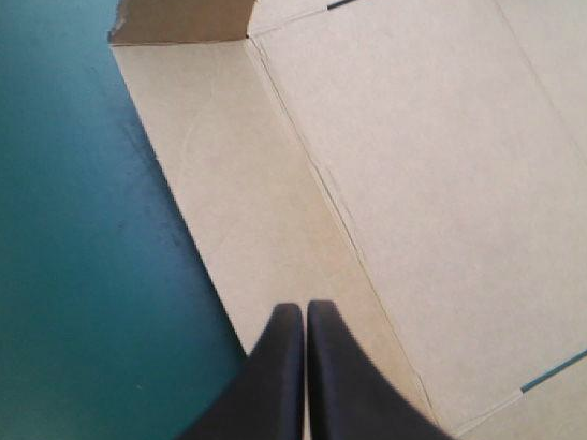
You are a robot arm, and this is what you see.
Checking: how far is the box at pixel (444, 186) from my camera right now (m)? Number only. 0.353
